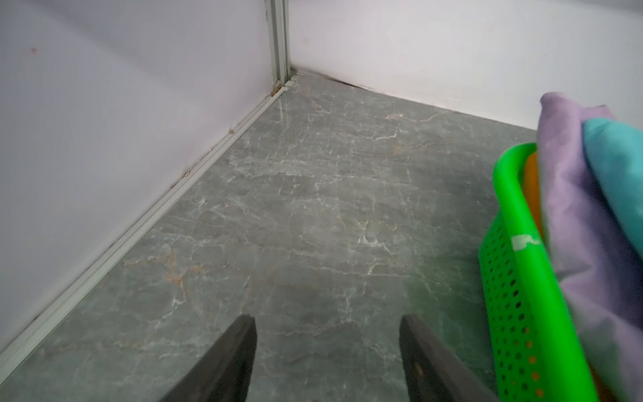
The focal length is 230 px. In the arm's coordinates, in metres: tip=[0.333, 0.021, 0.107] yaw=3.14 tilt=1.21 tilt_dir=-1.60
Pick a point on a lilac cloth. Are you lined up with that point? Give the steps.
Lilac cloth: pixel (570, 226)
Where the gripper would land if it went straight down: (312, 365)
Error right in the picture ≈ 0.139 m
Error up in the picture ≈ 0.046 m
Picture right, in the arm's axes = (cos(yaw), sin(yaw)) = (cos(3.14), sin(3.14)) = (-1.000, 0.002)
Picture up, in the arm's axes = (-sin(yaw), cos(yaw)) = (-0.002, -1.000)
Move = error right × picture right + error up × picture up = 0.139 × (-1.000, 0.002) + 0.046 × (-0.002, -1.000) = (-0.139, -0.046) m
Goal = tip + move = (0.333, 0.021) + (-0.139, -0.046) = (0.194, -0.025) m
Distance to move = √((-0.139)² + (-0.046)²) = 0.146 m
Lined up (within 0.02 m)? 0.146 ≥ 0.02, so no
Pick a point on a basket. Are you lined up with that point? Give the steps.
Basket: pixel (552, 346)
Where the gripper would land if it went straight down: (312, 365)
Error right in the picture ≈ 0.103 m
Error up in the picture ≈ -0.006 m, ignoring height (the point only appears above the landing spot because of the viewpoint)
Picture right, in the arm's axes = (cos(yaw), sin(yaw)) = (cos(3.14), sin(3.14)) = (-1.000, 0.002)
Picture up, in the arm's axes = (-sin(yaw), cos(yaw)) = (-0.002, -1.000)
Move = error right × picture right + error up × picture up = 0.103 × (-1.000, 0.002) + (-0.006) × (-0.002, -1.000) = (-0.103, 0.006) m
Goal = tip + move = (0.333, 0.021) + (-0.103, 0.006) = (0.230, 0.027) m
Distance to move = √((-0.103)² + 0.006²) = 0.103 m
Lined up (within 0.02 m)? 0.103 ≥ 0.02, so no
